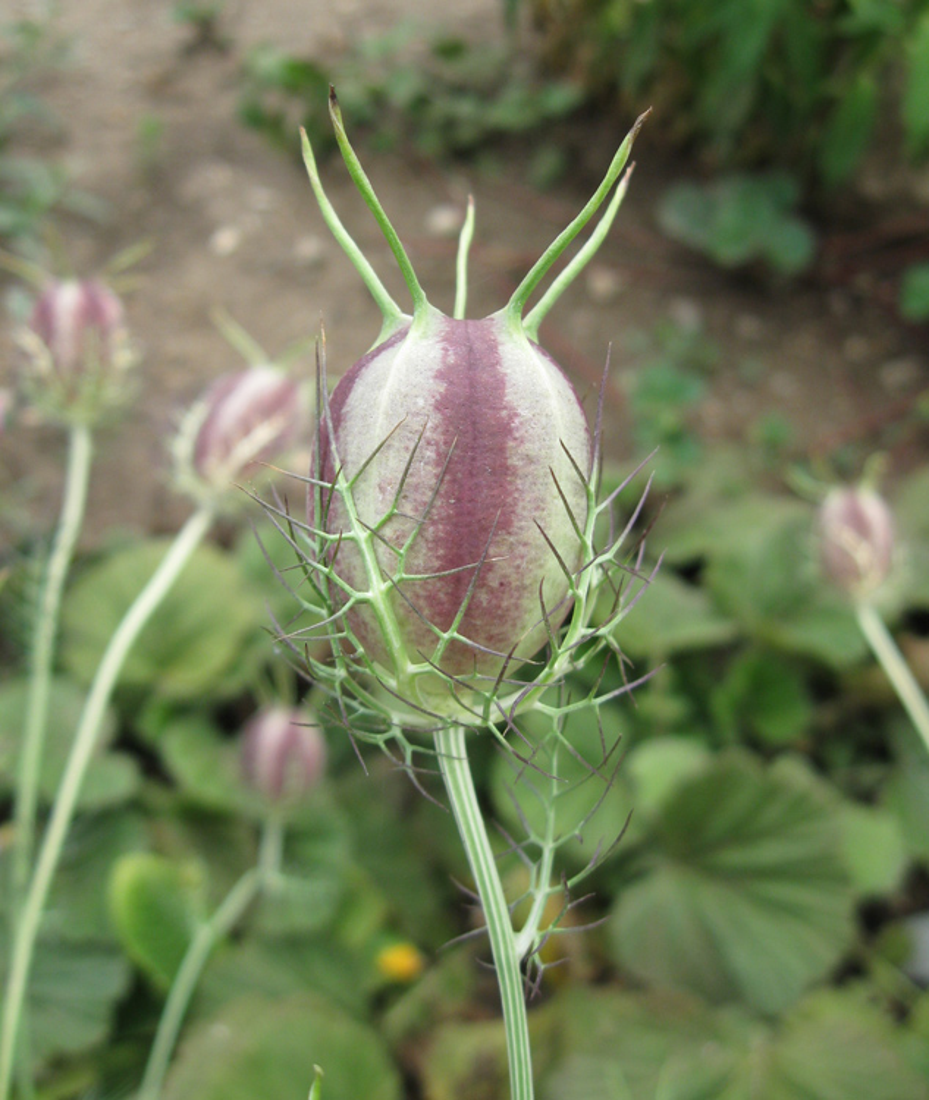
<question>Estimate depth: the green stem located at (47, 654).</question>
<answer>~195 millimetres</answer>
